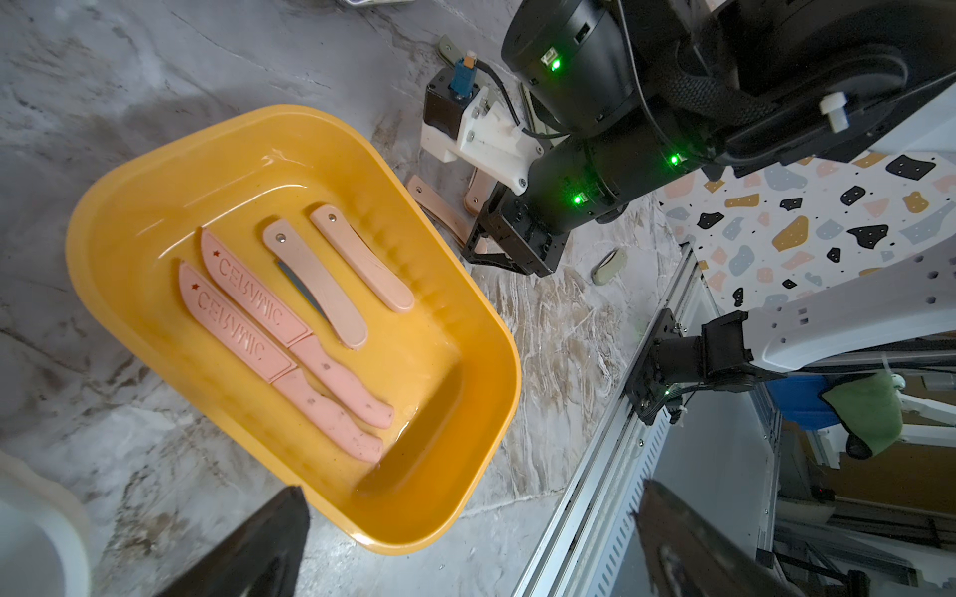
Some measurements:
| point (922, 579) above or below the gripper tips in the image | below |
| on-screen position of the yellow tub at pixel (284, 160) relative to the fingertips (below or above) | above |
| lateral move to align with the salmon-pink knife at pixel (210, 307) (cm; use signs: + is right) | -15.8 |
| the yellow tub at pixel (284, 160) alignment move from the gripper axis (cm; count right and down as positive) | -12.5, -7.1 |
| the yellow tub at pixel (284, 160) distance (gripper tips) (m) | 0.229 |
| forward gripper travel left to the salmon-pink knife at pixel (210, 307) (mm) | 119 |
